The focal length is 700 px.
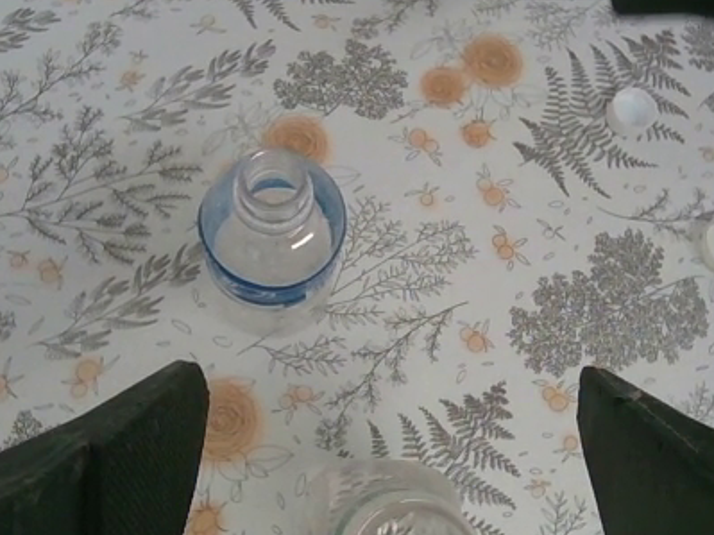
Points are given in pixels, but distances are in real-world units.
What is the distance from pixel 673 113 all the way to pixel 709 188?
0.058 meters

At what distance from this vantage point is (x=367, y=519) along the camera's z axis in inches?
7.97

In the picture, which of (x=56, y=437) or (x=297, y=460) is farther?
(x=297, y=460)

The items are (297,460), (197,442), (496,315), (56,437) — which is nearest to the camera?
(56,437)

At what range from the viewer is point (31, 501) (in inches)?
3.19

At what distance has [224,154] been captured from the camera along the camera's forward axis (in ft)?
1.430

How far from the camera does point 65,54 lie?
0.446 m

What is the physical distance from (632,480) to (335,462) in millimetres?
294

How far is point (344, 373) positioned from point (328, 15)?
239 millimetres

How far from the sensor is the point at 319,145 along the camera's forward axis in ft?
1.454

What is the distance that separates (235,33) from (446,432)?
11.25 inches

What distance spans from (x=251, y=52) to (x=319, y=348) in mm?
198

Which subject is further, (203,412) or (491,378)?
(491,378)

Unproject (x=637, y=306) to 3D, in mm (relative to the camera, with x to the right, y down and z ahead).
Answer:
(176, 25, 430)

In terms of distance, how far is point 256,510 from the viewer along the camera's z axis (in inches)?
14.80

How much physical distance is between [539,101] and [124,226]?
0.277 meters

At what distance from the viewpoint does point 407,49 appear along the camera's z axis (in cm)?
47.0

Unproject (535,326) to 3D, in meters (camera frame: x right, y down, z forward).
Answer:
(0.109, 0.036, 0.420)

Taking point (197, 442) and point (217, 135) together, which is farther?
point (217, 135)

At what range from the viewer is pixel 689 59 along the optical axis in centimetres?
48.8

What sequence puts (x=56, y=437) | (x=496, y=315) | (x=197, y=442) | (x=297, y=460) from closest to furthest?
(x=56, y=437) → (x=197, y=442) → (x=297, y=460) → (x=496, y=315)

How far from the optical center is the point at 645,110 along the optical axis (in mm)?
465

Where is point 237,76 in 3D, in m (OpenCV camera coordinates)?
(-0.076, -0.122, 0.452)
